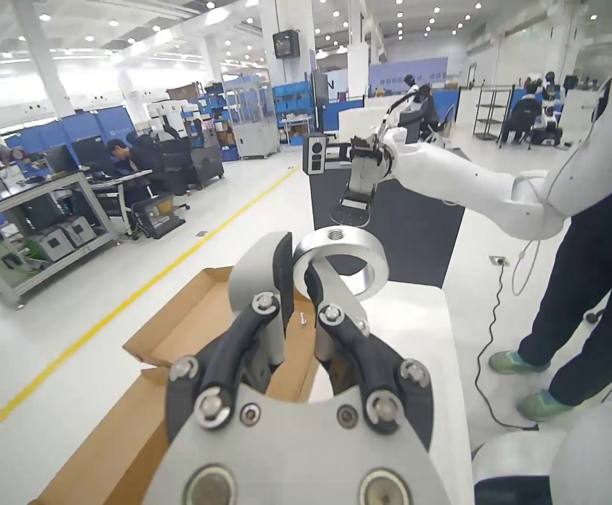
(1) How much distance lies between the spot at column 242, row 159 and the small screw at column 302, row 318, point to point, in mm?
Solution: Roughly 6233 mm.
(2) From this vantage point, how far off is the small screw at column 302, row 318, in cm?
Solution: 59.5 cm or so.
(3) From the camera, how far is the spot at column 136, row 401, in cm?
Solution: Maybe 53.6 cm.
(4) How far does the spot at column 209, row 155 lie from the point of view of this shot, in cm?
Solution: Depth: 419.2 cm.
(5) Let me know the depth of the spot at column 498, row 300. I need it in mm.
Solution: Maybe 1445 mm.
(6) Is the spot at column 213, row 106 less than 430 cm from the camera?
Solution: no
